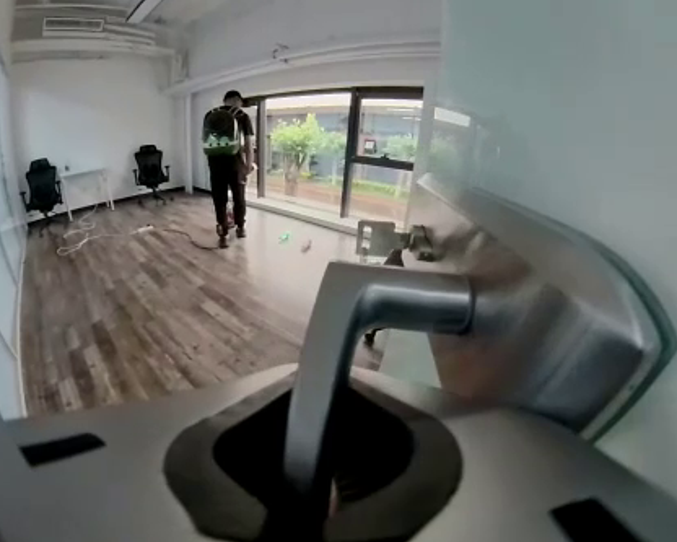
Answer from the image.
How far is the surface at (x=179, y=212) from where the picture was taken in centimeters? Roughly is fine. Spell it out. Three hundred forty-three centimetres.
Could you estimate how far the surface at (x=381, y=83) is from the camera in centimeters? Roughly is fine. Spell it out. Two hundred thirty-nine centimetres.
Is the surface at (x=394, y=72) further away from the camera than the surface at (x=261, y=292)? Yes.
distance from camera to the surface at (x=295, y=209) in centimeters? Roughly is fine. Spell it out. Three hundred seventy centimetres.
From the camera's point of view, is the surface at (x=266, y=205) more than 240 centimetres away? Yes.
